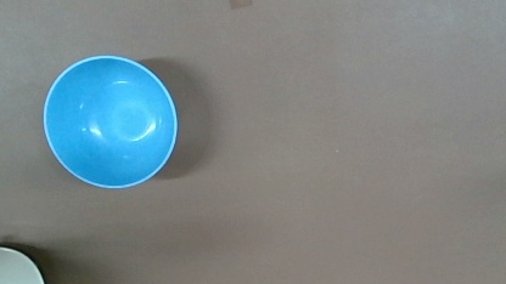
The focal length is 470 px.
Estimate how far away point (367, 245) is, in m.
0.550
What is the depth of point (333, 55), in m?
0.510
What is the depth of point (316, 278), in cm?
55.8
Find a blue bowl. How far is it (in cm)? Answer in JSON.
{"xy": [108, 113], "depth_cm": 51.4}
